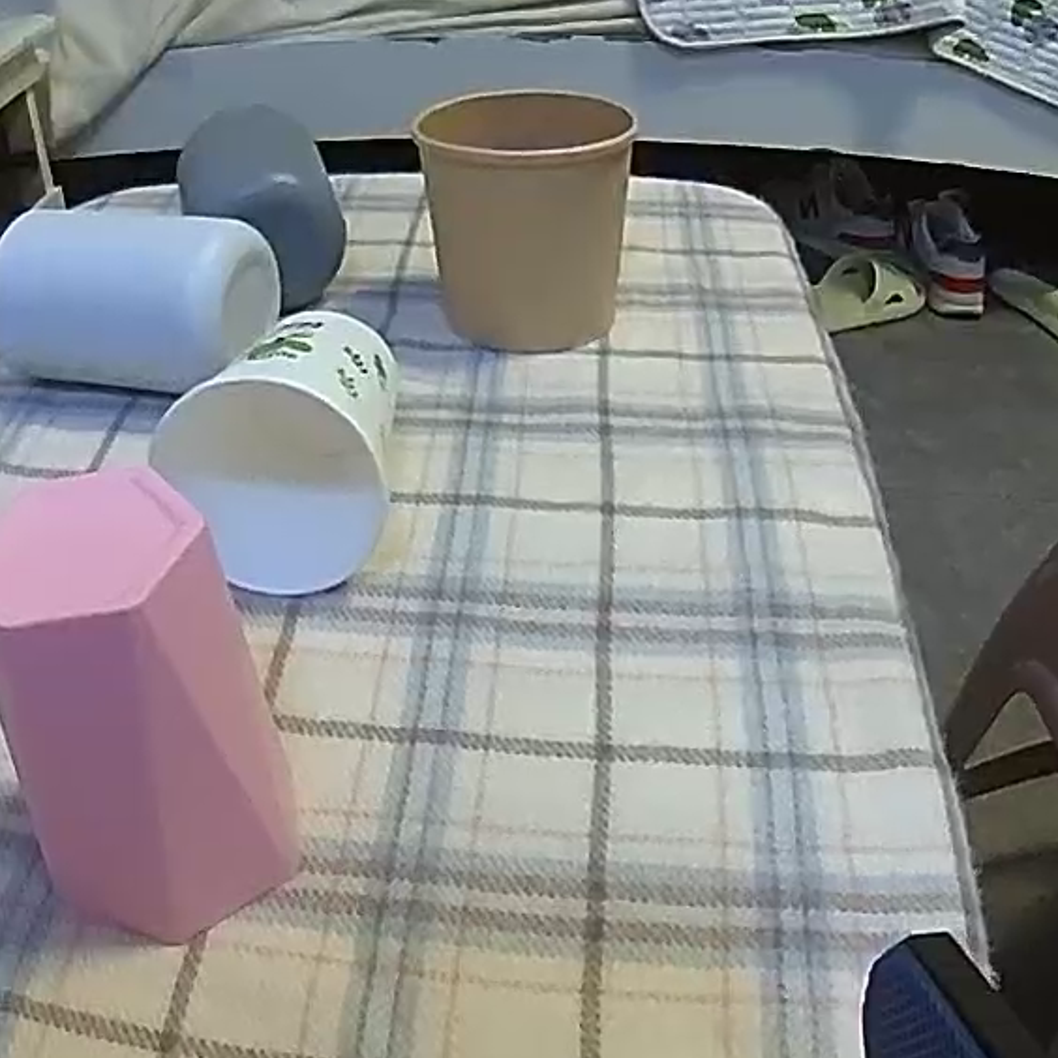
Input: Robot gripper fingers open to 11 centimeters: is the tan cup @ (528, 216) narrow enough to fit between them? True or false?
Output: true
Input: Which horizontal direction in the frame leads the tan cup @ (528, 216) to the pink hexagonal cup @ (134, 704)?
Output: left
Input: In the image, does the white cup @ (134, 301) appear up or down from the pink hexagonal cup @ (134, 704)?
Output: up
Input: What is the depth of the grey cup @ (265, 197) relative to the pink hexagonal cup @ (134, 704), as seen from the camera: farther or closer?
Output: farther
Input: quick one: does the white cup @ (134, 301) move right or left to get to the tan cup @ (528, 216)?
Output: right
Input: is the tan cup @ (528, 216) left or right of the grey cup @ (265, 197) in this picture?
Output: right
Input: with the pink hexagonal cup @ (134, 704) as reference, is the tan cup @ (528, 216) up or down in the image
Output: up
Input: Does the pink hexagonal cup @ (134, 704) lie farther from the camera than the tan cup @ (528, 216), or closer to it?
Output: closer
